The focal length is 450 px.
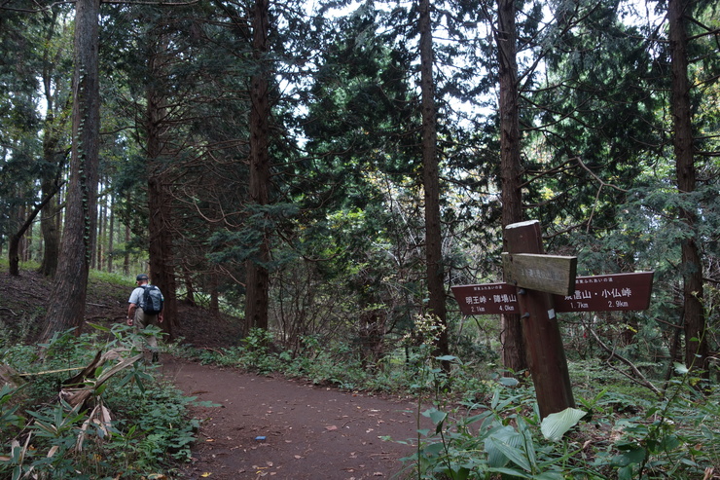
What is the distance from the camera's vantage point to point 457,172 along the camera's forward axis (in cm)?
1163

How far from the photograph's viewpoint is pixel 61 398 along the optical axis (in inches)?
143

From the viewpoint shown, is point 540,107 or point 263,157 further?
point 263,157

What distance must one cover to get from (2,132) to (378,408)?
47.4 feet

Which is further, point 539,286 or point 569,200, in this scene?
point 569,200

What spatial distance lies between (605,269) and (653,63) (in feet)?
16.0

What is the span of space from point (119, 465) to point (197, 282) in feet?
49.9

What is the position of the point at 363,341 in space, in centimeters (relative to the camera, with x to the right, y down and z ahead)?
(9, 275, 1219)

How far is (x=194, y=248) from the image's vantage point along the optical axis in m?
14.7

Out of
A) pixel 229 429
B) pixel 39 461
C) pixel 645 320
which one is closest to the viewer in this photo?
pixel 39 461

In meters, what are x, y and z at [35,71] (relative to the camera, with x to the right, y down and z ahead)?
(-9.07, -4.71, 12.52)

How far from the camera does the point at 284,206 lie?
30.6 feet

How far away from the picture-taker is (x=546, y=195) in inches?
469

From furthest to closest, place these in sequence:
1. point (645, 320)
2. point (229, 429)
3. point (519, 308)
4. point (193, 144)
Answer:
point (193, 144), point (645, 320), point (229, 429), point (519, 308)

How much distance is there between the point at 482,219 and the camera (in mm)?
10945

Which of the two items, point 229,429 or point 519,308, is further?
point 229,429

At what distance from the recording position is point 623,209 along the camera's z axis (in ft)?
22.5

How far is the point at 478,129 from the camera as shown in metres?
10.8

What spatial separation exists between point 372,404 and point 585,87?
740cm

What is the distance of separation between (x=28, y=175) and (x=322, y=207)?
946 centimetres

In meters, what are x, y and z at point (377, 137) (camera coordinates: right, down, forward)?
(0.42, -2.53, 11.10)

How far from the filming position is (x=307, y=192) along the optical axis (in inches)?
458

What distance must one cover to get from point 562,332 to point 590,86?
7.53 metres
